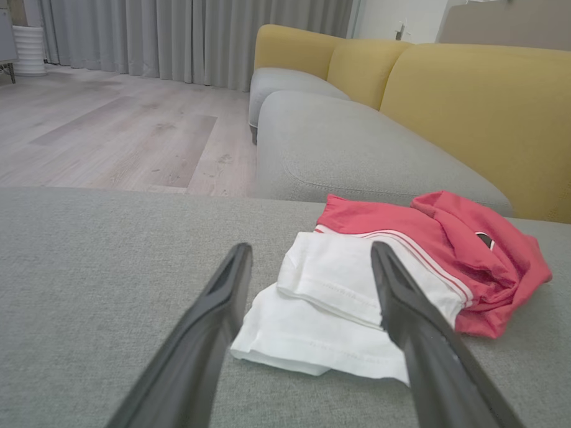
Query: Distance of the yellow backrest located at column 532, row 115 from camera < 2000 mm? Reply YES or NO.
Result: YES
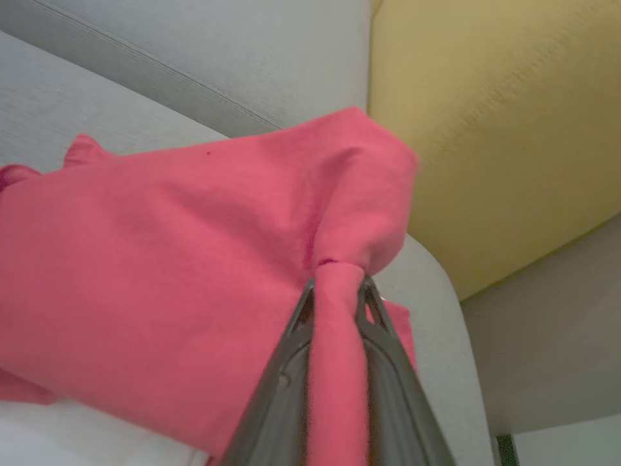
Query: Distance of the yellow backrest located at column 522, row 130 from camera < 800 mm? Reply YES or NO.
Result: YES
